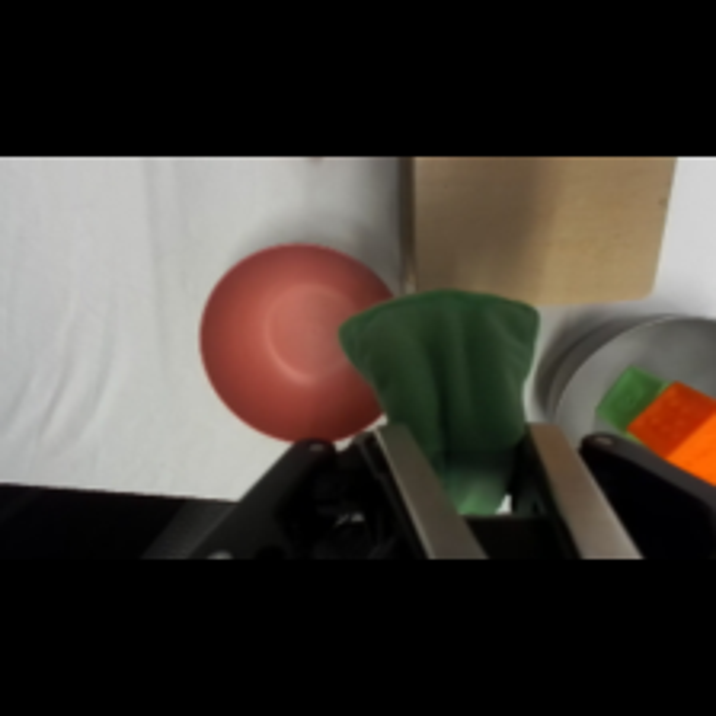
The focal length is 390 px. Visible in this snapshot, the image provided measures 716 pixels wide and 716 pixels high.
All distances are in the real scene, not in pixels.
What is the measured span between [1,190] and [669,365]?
0.634m

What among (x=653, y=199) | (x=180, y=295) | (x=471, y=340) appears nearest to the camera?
(x=471, y=340)

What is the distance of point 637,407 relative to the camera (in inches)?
13.51

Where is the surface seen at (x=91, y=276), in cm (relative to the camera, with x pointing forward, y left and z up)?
(36.6, 25.4, 8.2)

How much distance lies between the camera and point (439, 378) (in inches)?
4.99

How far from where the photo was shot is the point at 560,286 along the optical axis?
251 millimetres

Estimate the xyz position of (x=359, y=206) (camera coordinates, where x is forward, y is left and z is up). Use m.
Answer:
(0.337, 0.000, 0.137)

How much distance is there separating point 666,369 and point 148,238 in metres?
0.500

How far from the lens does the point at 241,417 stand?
1.123ft

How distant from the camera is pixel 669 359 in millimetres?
365

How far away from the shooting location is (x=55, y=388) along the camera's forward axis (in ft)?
1.330

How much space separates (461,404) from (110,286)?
1.231 feet

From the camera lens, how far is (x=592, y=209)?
0.767ft

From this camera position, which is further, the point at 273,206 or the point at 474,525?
the point at 273,206

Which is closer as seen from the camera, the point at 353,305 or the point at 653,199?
the point at 653,199

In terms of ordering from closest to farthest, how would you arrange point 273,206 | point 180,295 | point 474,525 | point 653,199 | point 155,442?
point 474,525 < point 653,199 < point 273,206 < point 180,295 < point 155,442

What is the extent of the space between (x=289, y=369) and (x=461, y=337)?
0.898 feet

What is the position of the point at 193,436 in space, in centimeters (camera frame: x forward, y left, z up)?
(41.9, 18.0, -8.0)

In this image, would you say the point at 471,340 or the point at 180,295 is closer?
the point at 471,340

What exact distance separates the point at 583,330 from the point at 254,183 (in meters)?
0.328

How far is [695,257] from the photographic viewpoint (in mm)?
337

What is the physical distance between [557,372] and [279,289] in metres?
0.269

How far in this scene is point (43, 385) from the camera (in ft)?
1.327
